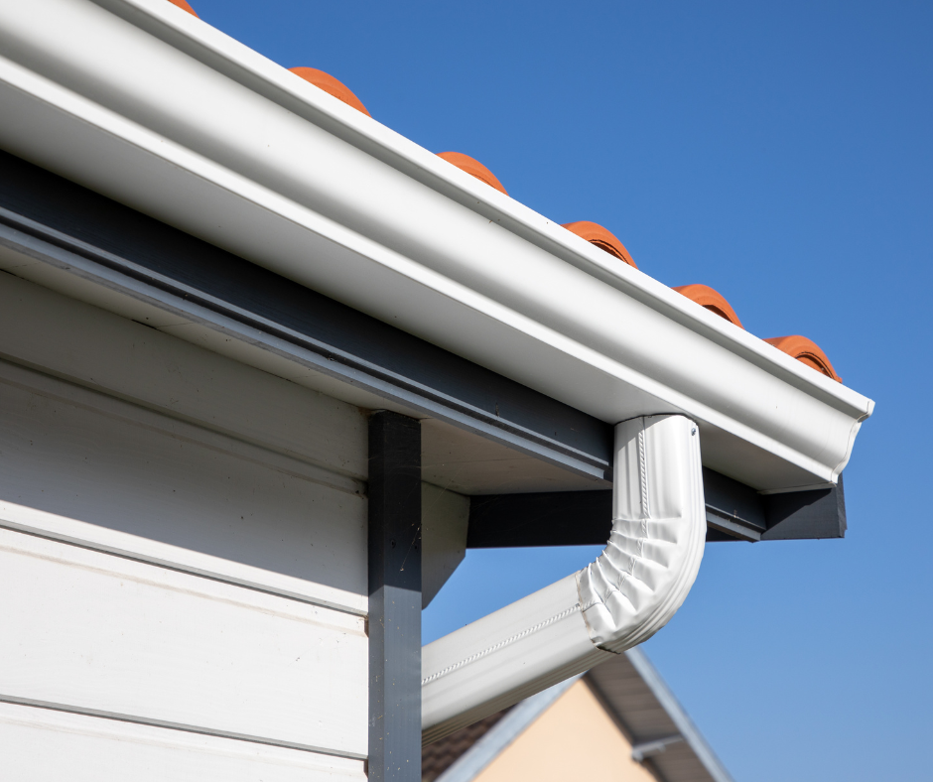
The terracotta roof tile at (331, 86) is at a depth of 194 centimeters.
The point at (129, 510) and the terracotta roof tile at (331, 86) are 63 centimeters apart.
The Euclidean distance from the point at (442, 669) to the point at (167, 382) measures 62 centimeters.
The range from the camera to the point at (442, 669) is 236 centimeters.
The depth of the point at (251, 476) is 224 centimeters.
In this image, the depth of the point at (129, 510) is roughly 207 centimeters.
